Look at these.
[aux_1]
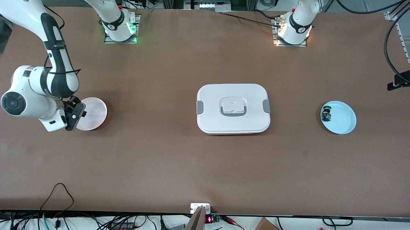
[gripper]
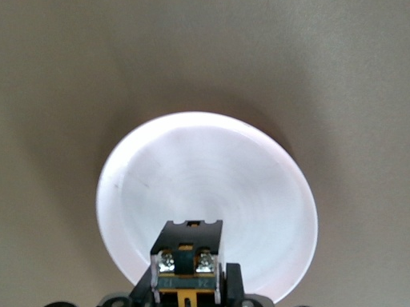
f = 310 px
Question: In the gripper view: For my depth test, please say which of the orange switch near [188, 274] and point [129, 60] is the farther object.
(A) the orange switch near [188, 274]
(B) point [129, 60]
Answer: (B) point [129, 60]

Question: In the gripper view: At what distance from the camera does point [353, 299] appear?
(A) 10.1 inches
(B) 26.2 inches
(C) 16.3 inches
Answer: (A) 10.1 inches

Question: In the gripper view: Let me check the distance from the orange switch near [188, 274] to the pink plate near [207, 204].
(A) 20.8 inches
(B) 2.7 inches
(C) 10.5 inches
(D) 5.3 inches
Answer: (D) 5.3 inches

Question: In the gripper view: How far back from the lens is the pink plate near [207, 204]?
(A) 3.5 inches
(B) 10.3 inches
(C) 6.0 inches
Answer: (B) 10.3 inches

